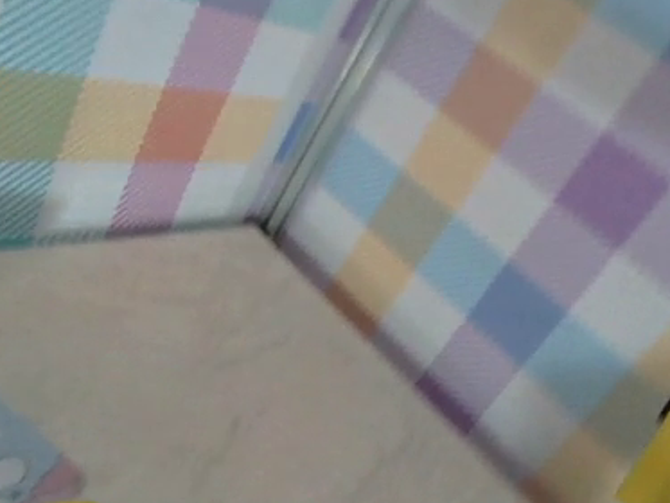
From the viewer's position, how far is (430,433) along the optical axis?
74.3 cm

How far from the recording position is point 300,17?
0.771 meters

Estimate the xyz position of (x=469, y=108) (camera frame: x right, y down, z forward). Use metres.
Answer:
(0.156, -0.164, 0.808)

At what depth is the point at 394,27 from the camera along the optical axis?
0.843 metres

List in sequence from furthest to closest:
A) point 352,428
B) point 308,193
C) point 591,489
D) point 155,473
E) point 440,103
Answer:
point 308,193, point 440,103, point 591,489, point 352,428, point 155,473

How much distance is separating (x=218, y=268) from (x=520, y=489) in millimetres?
434

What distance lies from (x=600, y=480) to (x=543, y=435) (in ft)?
0.253

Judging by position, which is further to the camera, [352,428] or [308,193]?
[308,193]

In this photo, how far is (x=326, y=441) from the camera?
655 millimetres

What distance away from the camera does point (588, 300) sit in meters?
0.744

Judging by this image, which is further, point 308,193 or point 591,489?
point 308,193

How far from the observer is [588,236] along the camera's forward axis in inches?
29.08

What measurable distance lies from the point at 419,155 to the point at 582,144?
199 millimetres

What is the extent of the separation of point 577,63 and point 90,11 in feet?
1.558

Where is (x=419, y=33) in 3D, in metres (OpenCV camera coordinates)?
(0.101, -0.258, 0.837)

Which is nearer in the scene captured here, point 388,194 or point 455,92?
point 455,92

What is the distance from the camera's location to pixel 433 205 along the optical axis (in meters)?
0.846

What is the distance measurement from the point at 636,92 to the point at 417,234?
29.7 centimetres

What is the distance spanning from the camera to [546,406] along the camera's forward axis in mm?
780

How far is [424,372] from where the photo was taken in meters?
0.872

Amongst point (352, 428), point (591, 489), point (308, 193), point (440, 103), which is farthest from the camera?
point (308, 193)

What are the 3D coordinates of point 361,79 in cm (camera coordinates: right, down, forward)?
(3.4, -21.0, 86.9)

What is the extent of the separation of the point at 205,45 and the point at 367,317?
39.6 cm
